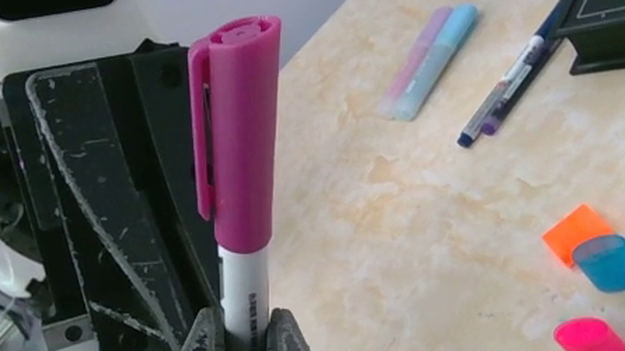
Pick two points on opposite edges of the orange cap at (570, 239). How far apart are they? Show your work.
Real span ≈ 3.2 cm
Endpoints: (553, 253), (601, 216)
Span in pixels = √((601 − 553)² + (253 − 216)²) = 61 px
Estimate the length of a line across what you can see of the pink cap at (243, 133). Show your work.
Real span ≈ 1.4 cm
Endpoints: (194, 131), (275, 135)
Span in pixels = √((275 − 194)² + (135 − 131)²) = 81 px
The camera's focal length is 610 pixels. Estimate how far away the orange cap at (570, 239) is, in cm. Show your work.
Distance from the camera = focal length × real span / span in pixels = 610 × 3.2 / 61 = 32.0 cm
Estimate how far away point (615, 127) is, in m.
0.38
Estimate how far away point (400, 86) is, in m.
0.55
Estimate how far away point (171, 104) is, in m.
0.19
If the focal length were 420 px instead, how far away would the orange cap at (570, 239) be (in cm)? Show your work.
Distance from the camera = focal length × real span / span in pixels = 420 × 3.2 / 61 = 22.0 cm
